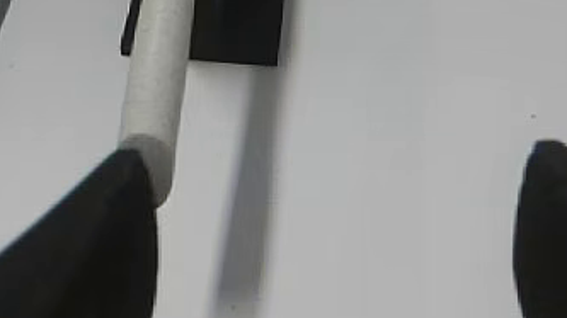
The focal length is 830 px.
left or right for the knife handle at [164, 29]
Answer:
left
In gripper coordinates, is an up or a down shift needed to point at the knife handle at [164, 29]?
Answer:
down
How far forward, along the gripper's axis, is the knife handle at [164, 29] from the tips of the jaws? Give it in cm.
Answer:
15.1
